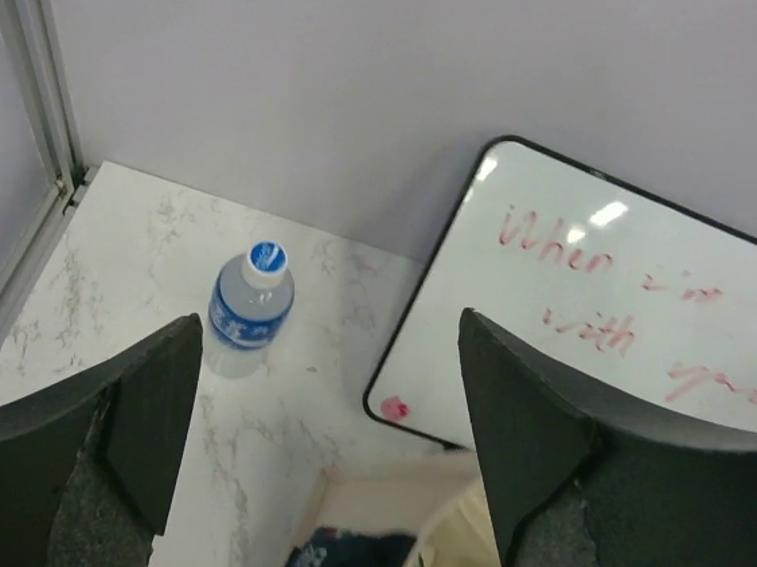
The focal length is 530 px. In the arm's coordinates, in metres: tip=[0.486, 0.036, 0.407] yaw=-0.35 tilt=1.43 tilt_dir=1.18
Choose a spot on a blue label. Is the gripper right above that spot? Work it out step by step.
Blue label: at (249, 328)
Where the gripper would land: (213, 497)
Error right in the image ~ 0.003 m
Error up in the image ~ 0.102 m
Image right, in the arm's axes = (cos(yaw), sin(yaw)) = (cos(-0.35), sin(-0.35)) = (0.939, -0.343)
Image up, in the arm's axes = (-sin(yaw), cos(yaw)) = (0.343, 0.939)
Move = error right * image right + error up * image up = 0.003 * (0.939, -0.343) + 0.102 * (0.343, 0.939) = (0.038, 0.095) m
Target = tip + move = (0.486, 0.036) + (0.038, 0.095) = (0.524, 0.131) m
Distance to move = sqrt(0.038**2 + 0.095**2) = 0.102 m
Lined up (within 0.02 m)? 0.102 >= 0.02, so no
